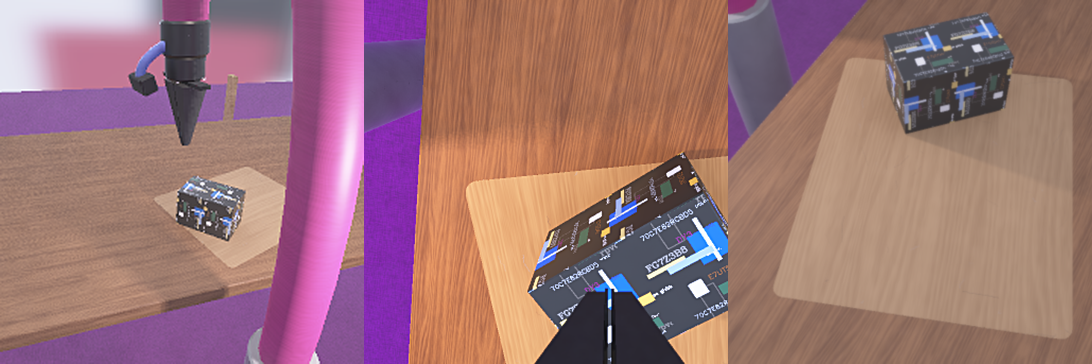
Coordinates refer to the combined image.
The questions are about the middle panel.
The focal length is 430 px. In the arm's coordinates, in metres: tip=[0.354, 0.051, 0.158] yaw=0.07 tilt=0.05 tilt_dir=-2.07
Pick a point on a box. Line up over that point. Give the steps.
Box: at (649, 254)
Spot straight below the gripper: (617, 129)
Gap right in the image ≈ 0.018 m
Gap up in the image ≈ -0.051 m
Image right, in the arm's axes = (cos(yaw), sin(yaw)) = (cos(0.07), sin(0.07)) = (0.998, 0.070)
Image up, in the arm's axes = (-sin(yaw), cos(yaw)) = (-0.070, 0.998)
Move = gap right * image right + gap up * image up = 0.018 * (0.998, 0.070) + (-0.051) * (-0.070, 0.998) = (0.022, -0.050) m
Target = tip + move = (0.354, 0.051) + (0.022, -0.050) = (0.376, 0.001) m
Length of the move = sqrt(0.022^2 + (-0.050)^2) = 0.055 m
Lined up to begin with (within 0.02 m)? 0.055 >= 0.02, so no
